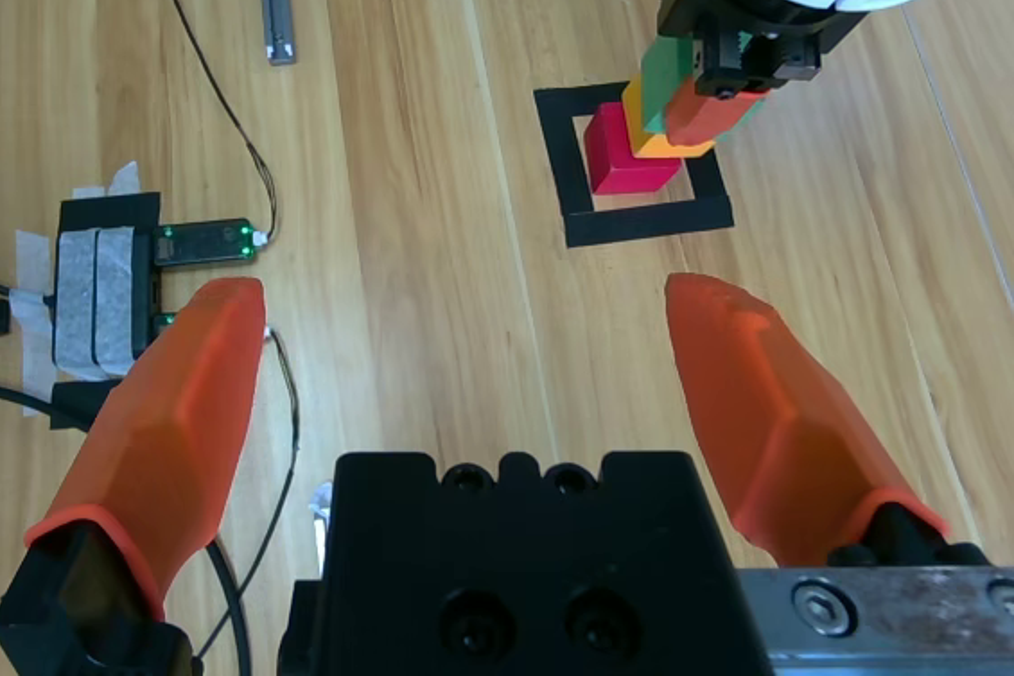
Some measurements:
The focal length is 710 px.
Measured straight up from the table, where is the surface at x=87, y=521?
Its height is 12 inches.
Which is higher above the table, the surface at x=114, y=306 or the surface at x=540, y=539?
It's the surface at x=540, y=539.
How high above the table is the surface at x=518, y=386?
Its height is 0 inches.
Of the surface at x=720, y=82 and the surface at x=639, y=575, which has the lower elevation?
The surface at x=720, y=82 is lower.
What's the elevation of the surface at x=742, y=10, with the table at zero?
Its height is 7 inches.
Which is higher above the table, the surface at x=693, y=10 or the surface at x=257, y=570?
The surface at x=693, y=10 is higher.
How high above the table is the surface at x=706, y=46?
Its height is 7 inches.
